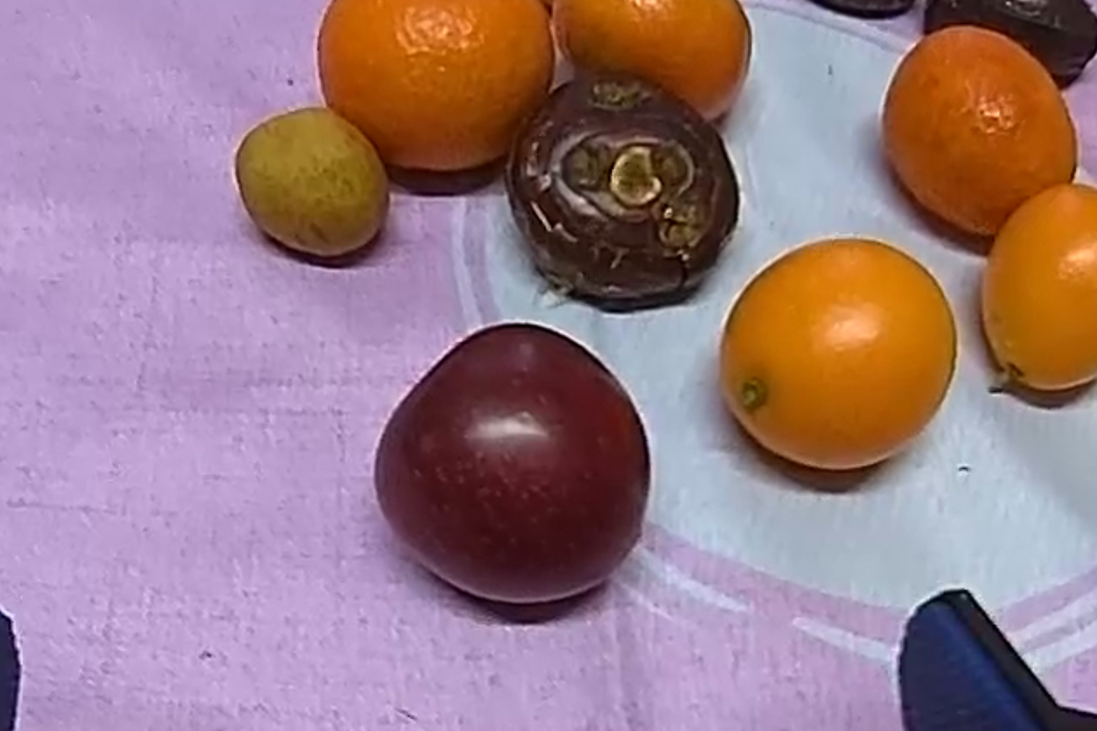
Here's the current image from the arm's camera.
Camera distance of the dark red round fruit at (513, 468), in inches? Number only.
5.5
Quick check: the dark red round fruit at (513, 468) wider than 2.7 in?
No.
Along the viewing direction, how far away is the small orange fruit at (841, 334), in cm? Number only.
15.5
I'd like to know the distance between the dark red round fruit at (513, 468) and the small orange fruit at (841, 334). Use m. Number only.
0.056
